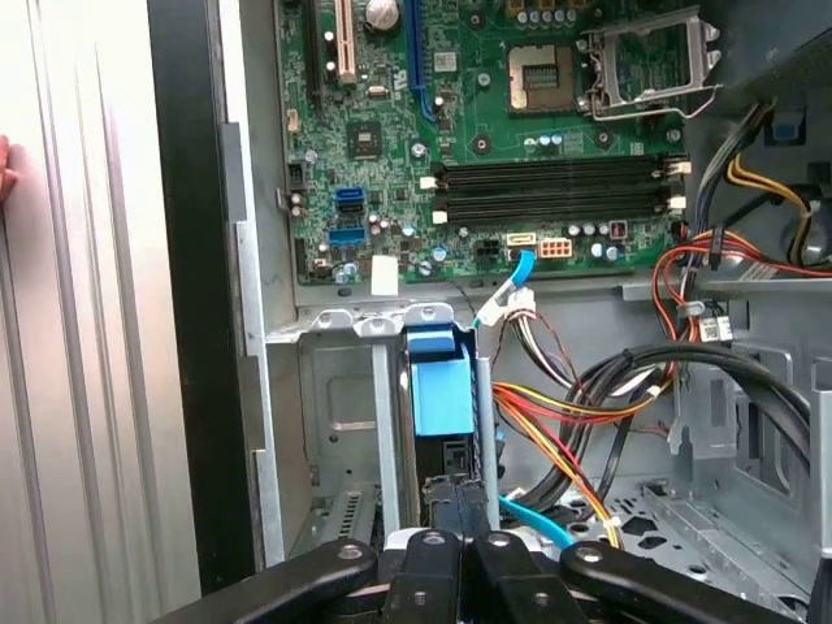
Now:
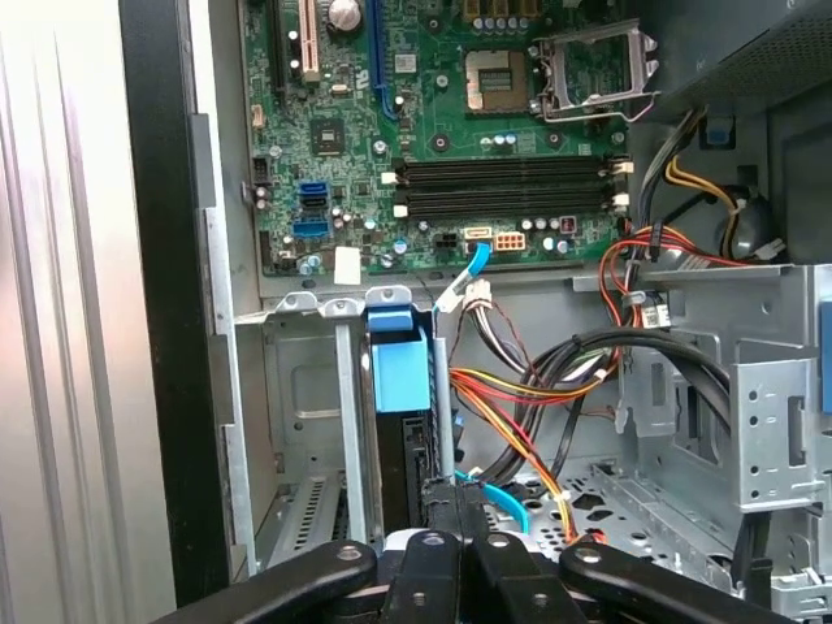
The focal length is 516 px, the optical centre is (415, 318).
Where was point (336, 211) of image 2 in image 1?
[372, 217]
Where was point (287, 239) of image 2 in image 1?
[323, 247]
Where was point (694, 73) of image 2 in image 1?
[763, 63]
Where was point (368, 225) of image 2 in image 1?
[406, 231]
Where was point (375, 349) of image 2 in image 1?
[414, 368]
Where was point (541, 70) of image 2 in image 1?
[590, 65]
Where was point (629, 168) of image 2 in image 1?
[686, 168]
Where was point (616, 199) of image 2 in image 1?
[672, 202]
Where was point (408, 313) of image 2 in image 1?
[450, 333]
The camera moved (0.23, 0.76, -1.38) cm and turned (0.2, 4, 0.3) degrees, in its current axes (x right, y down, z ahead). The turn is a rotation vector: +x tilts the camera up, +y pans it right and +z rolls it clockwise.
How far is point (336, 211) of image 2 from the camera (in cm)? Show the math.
In image 1: (372, 217)
Lens distortion: small
Without the rotation = (372, 217) rotated by (-0.2, -4, -0.3) degrees = (335, 218)
Disparity in y = 218 - 211 = 7 px, too small to triangulate
Estimated depth ≈ 32.4 cm
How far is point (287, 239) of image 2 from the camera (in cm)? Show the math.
In image 1: (323, 247)
Lens distortion: small
Without the rotation = (323, 247) rotated by (-0.2, -4, -0.3) degrees = (285, 248)
Disparity in y = 248 - 239 = 9 px, too small to triangulate
Estimated depth ≈ 32.2 cm
